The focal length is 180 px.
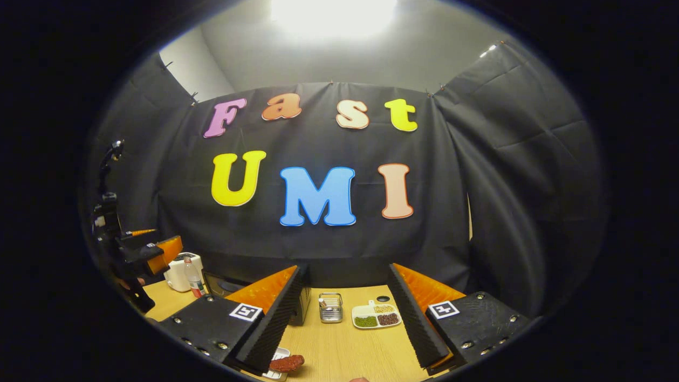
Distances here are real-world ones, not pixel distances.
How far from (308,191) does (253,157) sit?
14.01 inches

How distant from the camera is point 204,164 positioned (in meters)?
0.761

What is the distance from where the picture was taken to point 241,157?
78.2cm

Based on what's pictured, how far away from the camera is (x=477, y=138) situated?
2.203 feet

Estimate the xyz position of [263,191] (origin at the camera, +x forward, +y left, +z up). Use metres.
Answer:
(0.759, 0.353, 0.000)

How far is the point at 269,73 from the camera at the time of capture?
172.4cm

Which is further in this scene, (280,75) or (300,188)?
(280,75)

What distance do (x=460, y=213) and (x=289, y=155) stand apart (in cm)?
93.0

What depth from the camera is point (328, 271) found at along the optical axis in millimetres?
699

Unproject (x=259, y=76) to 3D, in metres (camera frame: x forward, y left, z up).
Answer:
(1.758, 1.148, 1.849)

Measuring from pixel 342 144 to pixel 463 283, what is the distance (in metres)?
1.064

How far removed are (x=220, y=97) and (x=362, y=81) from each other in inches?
69.39

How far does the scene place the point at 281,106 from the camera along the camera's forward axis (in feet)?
2.871

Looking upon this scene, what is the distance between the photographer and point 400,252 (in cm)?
73.5

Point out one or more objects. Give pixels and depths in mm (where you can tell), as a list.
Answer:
- wooden table [341,348]
- small dark disc [382,298]: 537 mm
- white appliance [179,271]
- metal basket [330,306]: 456 mm
- oven [225,285]: 349 mm

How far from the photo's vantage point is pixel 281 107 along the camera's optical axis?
2.864 ft

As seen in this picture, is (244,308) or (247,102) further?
(247,102)
